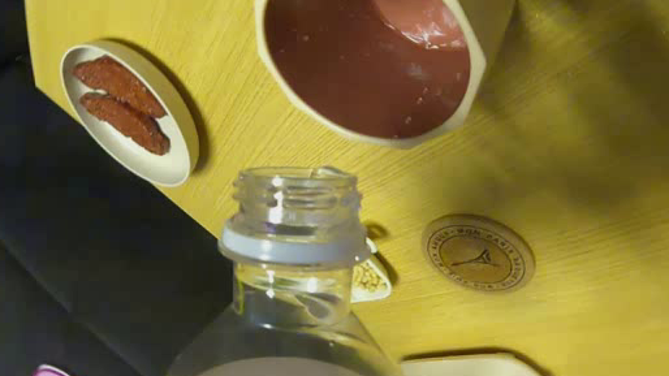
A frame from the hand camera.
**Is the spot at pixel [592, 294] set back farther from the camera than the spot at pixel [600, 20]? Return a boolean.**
true

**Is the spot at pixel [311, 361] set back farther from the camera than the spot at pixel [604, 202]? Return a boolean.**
false

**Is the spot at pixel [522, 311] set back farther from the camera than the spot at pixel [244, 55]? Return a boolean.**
true

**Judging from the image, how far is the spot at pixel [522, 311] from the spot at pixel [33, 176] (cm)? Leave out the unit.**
77.9

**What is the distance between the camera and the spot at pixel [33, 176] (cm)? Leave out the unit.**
62.7

